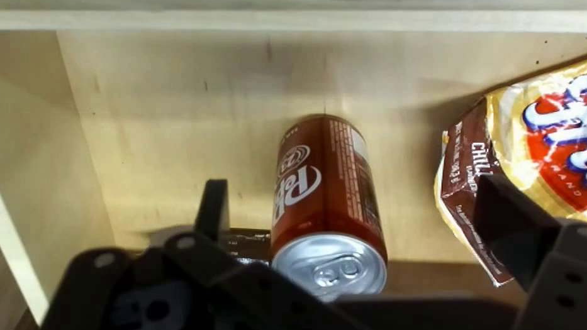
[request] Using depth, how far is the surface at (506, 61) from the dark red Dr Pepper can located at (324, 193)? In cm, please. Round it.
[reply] I'd say 13 centimeters.
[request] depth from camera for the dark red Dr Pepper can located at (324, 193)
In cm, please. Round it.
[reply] Close to 23 centimeters.
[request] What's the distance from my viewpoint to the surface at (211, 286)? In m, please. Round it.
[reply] About 0.09 meters.
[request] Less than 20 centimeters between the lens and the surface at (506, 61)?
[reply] no
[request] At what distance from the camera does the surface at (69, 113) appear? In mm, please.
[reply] Its depth is about 280 millimeters.
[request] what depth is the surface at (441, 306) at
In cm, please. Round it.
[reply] About 9 centimeters from the camera.
